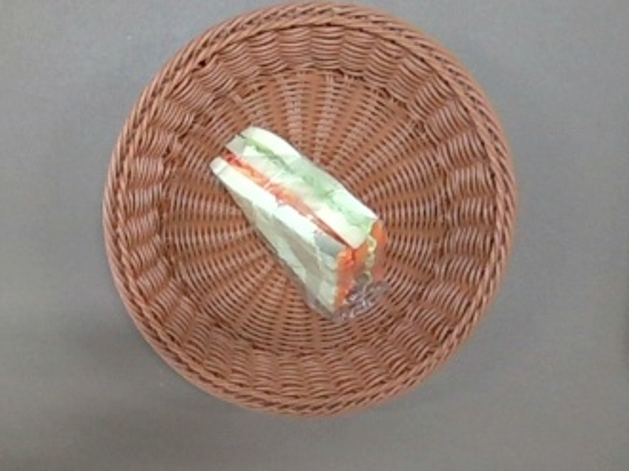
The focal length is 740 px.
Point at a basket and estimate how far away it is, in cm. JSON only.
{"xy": [181, 304], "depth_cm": 57.3}
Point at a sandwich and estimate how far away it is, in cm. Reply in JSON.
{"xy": [297, 219], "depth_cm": 47.6}
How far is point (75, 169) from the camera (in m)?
0.58
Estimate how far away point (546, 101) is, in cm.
55.8
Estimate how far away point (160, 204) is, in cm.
56.8
